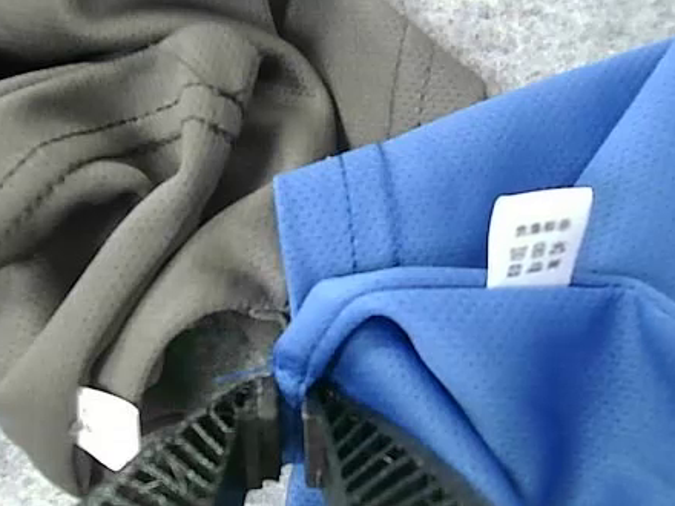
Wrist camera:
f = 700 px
The camera's distance to the white label at [537, 236] comes out to 0.096 meters.
Seen from the camera, the surface at [330, 448] lies at a depth of 0.097 meters.
In terms of distance to the camera, between the surface at [34, 167] and the surface at [537, 74] the larger belongs to the surface at [537, 74].
Relative to the camera, the surface at [658, 95] sits at a depth of 0.118 meters.
The surface at [111, 40] lies at roughly 0.126 meters from the camera.
The white label at [537, 236] lies at a distance from the surface at [658, 95] of about 0.041 meters.
